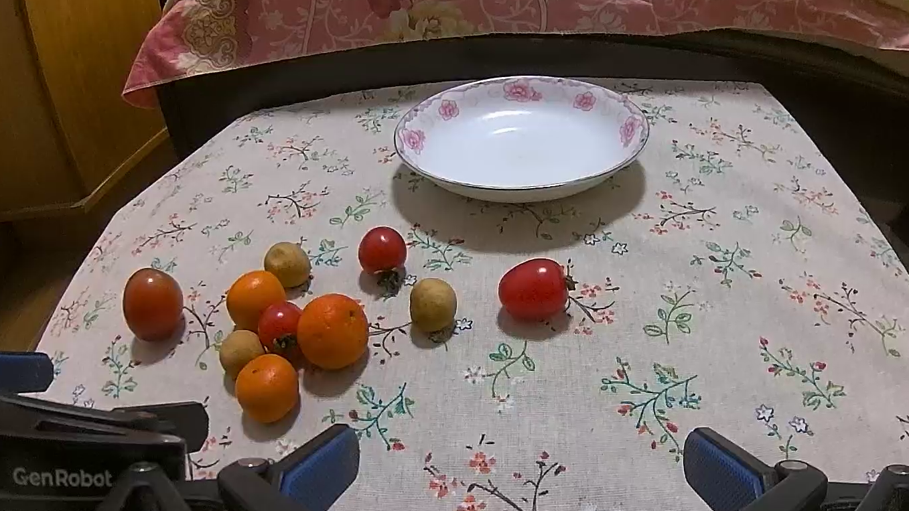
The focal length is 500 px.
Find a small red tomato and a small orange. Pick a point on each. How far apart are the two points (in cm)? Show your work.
Small red tomato: pixel (384, 250), depth ≈ 25.8 cm
Small orange: pixel (332, 329), depth ≈ 21.1 cm
Offset across the image ≈ 4.2 cm
Depth offset = 25.8 - 21.1 = 4.7 cm
Distance = √(offset across the image² + depth offset²) = √(4.2² + 4.7²) = 6.3 cm
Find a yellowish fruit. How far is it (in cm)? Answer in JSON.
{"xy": [283, 259], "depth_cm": 25.4}
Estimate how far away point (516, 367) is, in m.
0.23
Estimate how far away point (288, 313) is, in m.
0.22
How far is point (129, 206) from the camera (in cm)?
38.7
